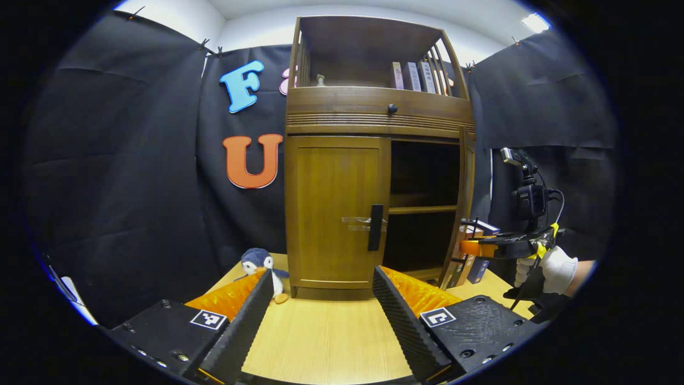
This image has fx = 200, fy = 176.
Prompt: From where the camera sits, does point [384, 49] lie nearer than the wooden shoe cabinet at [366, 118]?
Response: no

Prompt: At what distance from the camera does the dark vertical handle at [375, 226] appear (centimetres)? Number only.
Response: 49.5

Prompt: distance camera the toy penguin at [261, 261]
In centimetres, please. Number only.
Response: 50.1

